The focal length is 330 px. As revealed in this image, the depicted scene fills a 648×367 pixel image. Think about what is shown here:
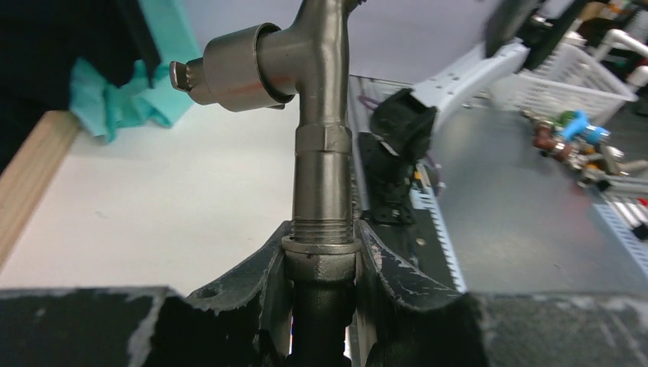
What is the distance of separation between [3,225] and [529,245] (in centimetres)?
68.6

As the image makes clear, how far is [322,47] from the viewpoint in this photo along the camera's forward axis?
0.10m

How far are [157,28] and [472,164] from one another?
1.914 feet

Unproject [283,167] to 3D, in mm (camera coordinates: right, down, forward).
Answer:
(-72, -27, 527)

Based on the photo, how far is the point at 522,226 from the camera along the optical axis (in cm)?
54.4

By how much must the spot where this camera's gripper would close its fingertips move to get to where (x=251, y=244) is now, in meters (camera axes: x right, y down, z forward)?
(-0.099, 0.058, 0.276)

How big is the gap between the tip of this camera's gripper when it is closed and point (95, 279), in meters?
0.34

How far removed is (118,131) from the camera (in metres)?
0.51

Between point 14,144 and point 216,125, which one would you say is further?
point 216,125

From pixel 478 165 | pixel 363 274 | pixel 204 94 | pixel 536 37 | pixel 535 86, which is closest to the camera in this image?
pixel 363 274

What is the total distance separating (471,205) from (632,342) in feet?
1.85

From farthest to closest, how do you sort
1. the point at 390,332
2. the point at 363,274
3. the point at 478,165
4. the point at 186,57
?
the point at 478,165, the point at 186,57, the point at 363,274, the point at 390,332

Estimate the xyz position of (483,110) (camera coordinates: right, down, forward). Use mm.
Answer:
(361, -174, 771)

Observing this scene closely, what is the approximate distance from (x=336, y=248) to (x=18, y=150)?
1.677 feet

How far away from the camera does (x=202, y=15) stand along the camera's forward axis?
2.068ft

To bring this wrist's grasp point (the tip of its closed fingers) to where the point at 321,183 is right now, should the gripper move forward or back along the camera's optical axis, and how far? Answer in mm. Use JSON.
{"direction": "back", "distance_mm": 46}

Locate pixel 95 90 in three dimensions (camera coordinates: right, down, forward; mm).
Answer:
(-334, -135, 468)

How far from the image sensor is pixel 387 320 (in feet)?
0.22

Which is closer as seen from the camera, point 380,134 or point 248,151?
point 380,134

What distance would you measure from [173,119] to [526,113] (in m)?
0.77

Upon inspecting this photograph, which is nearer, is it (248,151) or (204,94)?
(204,94)

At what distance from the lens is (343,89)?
108 millimetres

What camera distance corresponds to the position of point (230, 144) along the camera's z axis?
0.54m

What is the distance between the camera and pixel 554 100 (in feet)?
2.50

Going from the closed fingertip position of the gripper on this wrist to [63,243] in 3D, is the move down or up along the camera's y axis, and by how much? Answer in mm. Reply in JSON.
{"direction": "down", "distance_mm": 49}

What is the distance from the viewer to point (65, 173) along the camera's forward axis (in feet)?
1.44

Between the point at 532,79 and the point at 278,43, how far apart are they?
2.562ft
